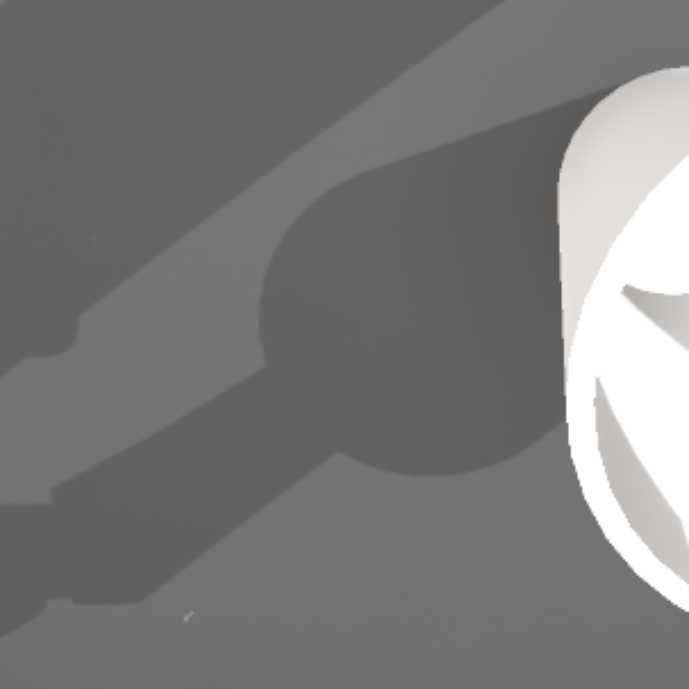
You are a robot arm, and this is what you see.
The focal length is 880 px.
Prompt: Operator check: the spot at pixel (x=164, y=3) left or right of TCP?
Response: Left for the spot at pixel (x=164, y=3).

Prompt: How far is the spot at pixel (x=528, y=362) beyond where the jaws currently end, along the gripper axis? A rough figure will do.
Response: 94 millimeters in the pointing direction.

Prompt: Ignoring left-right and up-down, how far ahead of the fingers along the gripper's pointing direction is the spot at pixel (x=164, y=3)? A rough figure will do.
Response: 96 millimeters more.

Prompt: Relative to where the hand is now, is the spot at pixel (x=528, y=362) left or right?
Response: Right, judging by the image.

